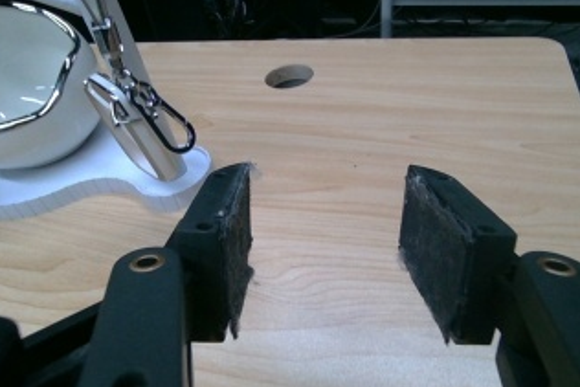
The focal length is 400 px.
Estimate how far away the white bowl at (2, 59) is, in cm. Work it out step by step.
True size ≈ 12.9 cm
Edge pixels: (2, 2), (2, 167)
Size in the image = 167 - 2 = 165 px
Distance = focal length · true size / size in the image = 400 · 12.9 / 165 = 31.3 cm
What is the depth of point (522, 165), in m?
0.265
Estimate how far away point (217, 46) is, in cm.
49.0
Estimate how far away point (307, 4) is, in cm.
157.7
